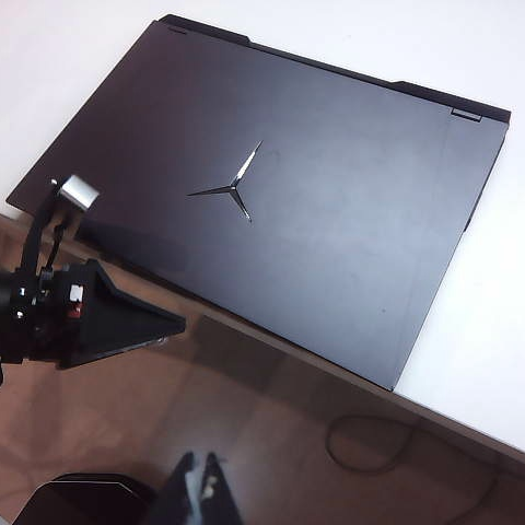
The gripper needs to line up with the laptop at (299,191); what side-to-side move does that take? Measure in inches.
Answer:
right: 1.9
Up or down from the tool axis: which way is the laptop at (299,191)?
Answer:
down
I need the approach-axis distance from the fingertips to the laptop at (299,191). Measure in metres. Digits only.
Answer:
0.319
